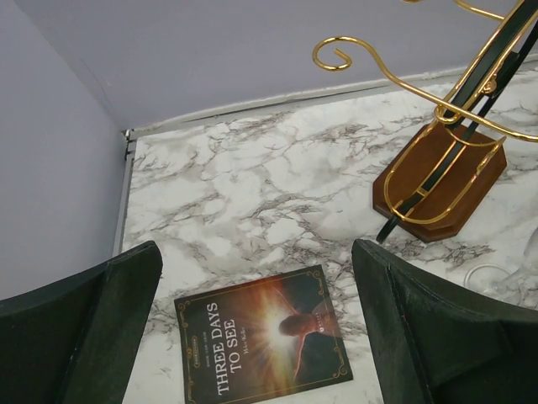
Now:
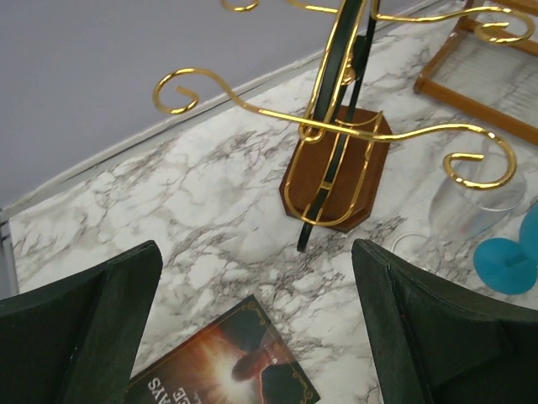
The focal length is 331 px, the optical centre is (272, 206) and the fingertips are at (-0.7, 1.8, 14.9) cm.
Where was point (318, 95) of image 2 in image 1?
[460, 87]
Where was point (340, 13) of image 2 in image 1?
[506, 21]
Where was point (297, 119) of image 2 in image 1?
[437, 99]
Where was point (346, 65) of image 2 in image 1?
[494, 73]
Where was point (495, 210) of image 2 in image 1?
out of view
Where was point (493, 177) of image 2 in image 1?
out of view
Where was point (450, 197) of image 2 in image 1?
out of view
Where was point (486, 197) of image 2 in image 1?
out of view
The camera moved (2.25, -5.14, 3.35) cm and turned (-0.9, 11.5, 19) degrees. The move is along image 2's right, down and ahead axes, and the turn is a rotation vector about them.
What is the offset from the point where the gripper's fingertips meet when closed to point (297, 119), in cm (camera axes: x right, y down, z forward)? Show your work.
In image 1: (437, 99)
Lens distortion: small
Corrected for the turn = (437, 99) rotated by (0.9, -11.5, -19) degrees = (322, 66)
Parallax in y = 66 − 119 = -53 px
Pixels from centre = 66 − 206 = -140 px
Depth = (focal length × move down − pixels from centre × move ahead) ÷ parallax = (331 × (-5.14) − (-140) × 3.35) ÷ (-53) = (-1701.34 − (-469)) ÷ (-53) = -1232.34 ÷ (-53) = 23.3 cm
Right of the camera = (x − centre x) × depth ÷ focal length = (297 − 272) × 23.3 ÷ 331 = 1.8 cm
Down from the camera = (y − centre y) × depth ÷ focal length = (119 − 206) × 23.3 ÷ 331 = -6.1 cm
From the fingertips = (right, down, depth) − fingertips = (1.8, -6.1, 23.3) − (-0.7, 1.8, 14.9) = (2.5, -7.9, 8.4) cm
Would closing now pinch that exact spot? no
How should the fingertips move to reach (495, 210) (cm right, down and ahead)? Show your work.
In image 1: out of view, so can't triangulate
Depth ≈ 24.6 cm
Right of the camera ≈ 16.9 cm
Down from the camera ≈ 0.3 cm
From the fingertips = (right, down, depth) − fingertips = (16.9, 0.3, 24.6) − (-0.7, 1.8, 14.9) = (17.6, -1.5, 9.7) cm
Would closing now pinch that exact spot? no
